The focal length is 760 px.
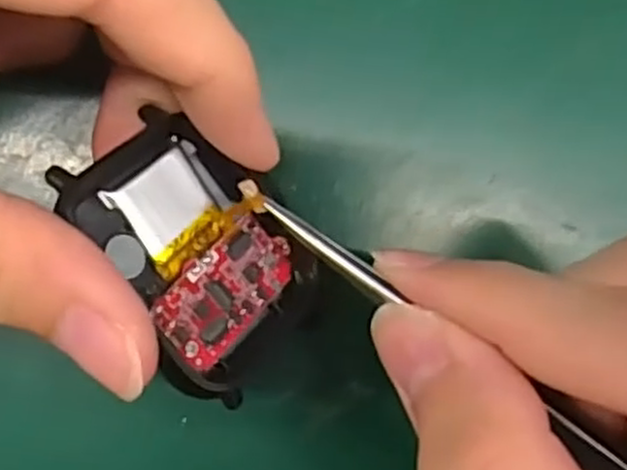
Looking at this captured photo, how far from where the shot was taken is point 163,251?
0.424 feet

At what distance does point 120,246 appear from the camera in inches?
4.77

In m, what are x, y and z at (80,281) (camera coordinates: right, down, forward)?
(-0.034, 0.007, 0.108)

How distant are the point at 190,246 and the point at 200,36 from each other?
0.037 metres

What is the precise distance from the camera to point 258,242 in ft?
0.463

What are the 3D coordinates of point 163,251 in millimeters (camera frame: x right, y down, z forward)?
(-26, 3, 129)

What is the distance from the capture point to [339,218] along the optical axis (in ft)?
0.967

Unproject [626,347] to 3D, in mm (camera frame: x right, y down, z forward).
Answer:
(43, 16, 107)

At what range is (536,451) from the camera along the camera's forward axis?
11.3 cm

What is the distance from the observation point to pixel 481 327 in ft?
0.401

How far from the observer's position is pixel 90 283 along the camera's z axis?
108 millimetres

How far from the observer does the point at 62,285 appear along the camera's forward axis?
0.353ft

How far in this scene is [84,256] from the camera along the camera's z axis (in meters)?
0.108
